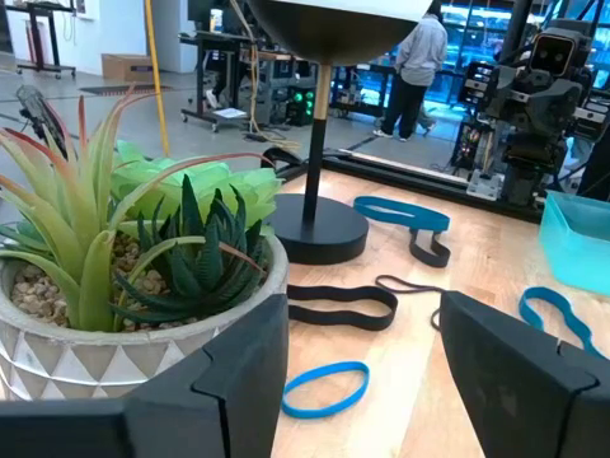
(1) Depth-wise, which is further back, point column 256, row 256 or point column 184, row 136? Reply in plain English.
Solution: Point column 184, row 136 is further.
(2) Depth comparison between point column 295, row 341 and point column 526, row 246: which is farther? Reply in plain English.
Solution: I think point column 526, row 246.
(3) In this picture, how far from the camera is point column 484, row 257? Reply in plain English.
Solution: That's 51.9 cm.
(4) Compute the depth of point column 492, row 31 in camera coordinates. Reply in plain English.
Solution: 391.1 cm.
(5) How far does the camera sit from point column 188, row 75? Reply in plain English.
Solution: Close to 492.0 cm.
